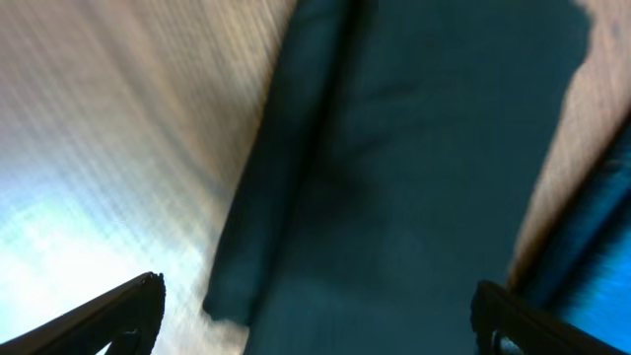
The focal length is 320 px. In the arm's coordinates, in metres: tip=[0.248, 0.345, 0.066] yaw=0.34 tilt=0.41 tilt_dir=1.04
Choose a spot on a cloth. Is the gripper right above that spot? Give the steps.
Cloth: pixel (412, 109)
Going straight down, the gripper lands at: (271, 221)
Gap right in the picture: about 0.067 m
Gap up in the picture: about 0.055 m
Picture right, in the arm's axes = (cos(yaw), sin(yaw)) = (cos(0.34), sin(0.34)) = (0.943, 0.333)
Picture up, in the arm's axes = (-sin(yaw), cos(yaw)) = (-0.333, 0.943)
Move = gap right * picture right + gap up * picture up = 0.067 * (0.943, 0.333) + 0.055 * (-0.333, 0.943) = (0.045, 0.074) m
New position = tip + move = (0.248, 0.345) + (0.045, 0.074) = (0.293, 0.419) m
Length of the move = sqrt(0.045^2 + 0.074^2) = 0.087 m
Lined up (within 0.02 m)? 0.087 >= 0.02, so no
